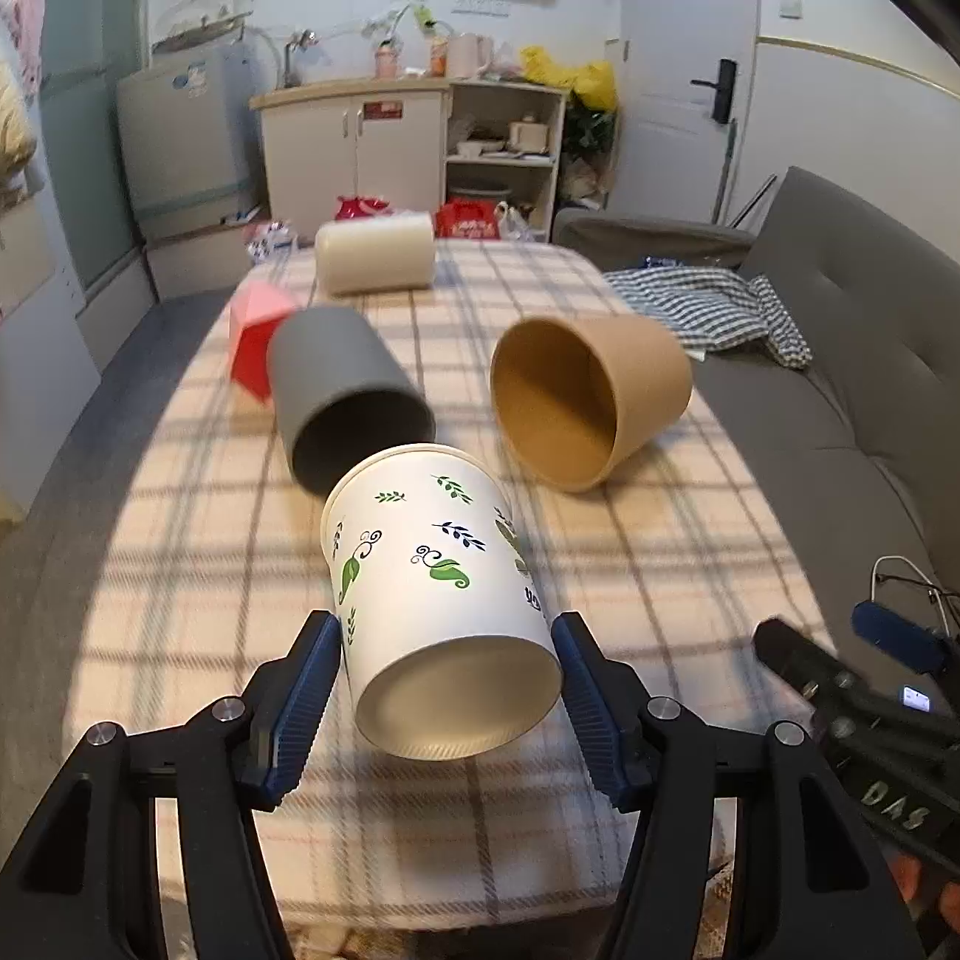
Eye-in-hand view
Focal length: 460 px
toward the brown cup near (x=581, y=391), the camera-relative depth direction for the leaf-print cup near (x=450, y=658): farther
For the brown cup near (x=581, y=391) versus the leaf-print cup near (x=450, y=658) in the camera frame, the vertical direction is up.
From the camera's view, relative to the gray cup near (x=327, y=394), the brown cup near (x=581, y=391) is on the right.
For the gray cup near (x=327, y=394) versus the leaf-print cup near (x=450, y=658) in the camera frame, the vertical direction is up.
the depth move for the gray cup near (x=327, y=394) to reach the leaf-print cup near (x=450, y=658), relative to the camera, is closer
